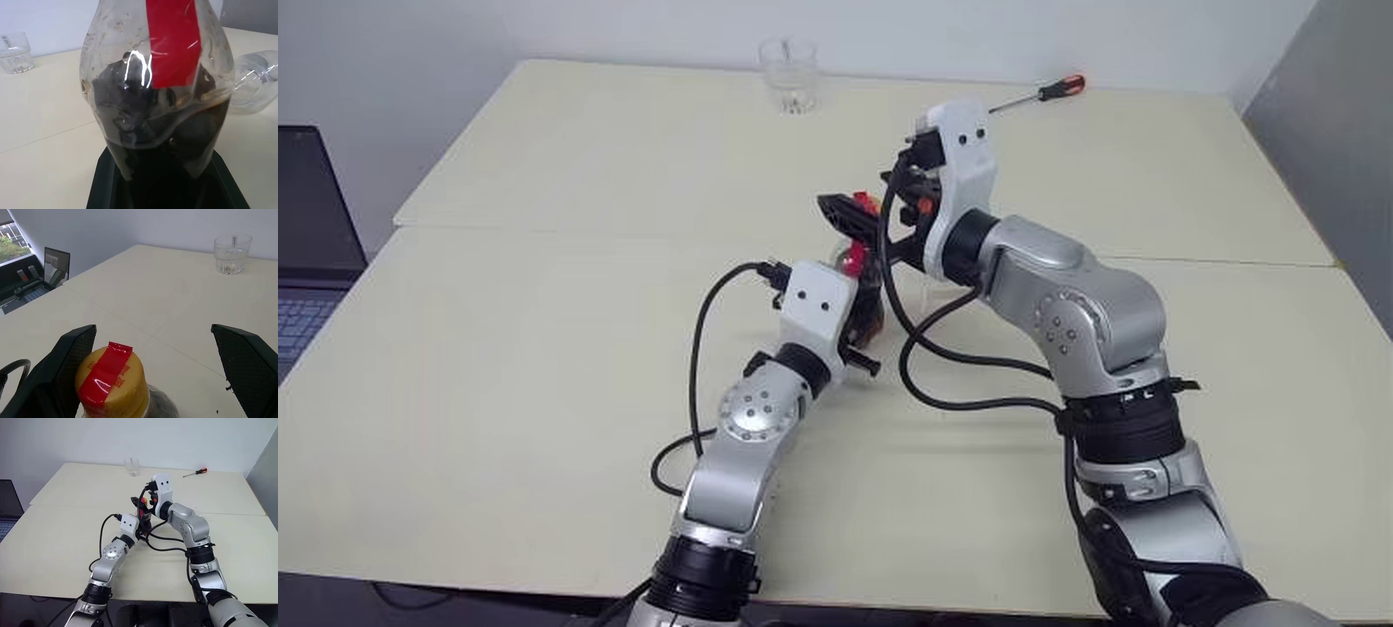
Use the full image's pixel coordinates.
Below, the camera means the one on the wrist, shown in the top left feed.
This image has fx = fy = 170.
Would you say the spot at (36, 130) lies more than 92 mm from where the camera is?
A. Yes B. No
A

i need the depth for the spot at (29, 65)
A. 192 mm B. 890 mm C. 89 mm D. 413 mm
D

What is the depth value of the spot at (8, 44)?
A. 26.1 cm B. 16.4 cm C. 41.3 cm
C

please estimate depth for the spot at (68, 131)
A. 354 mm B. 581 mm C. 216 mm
C

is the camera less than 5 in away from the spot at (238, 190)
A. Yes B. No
A

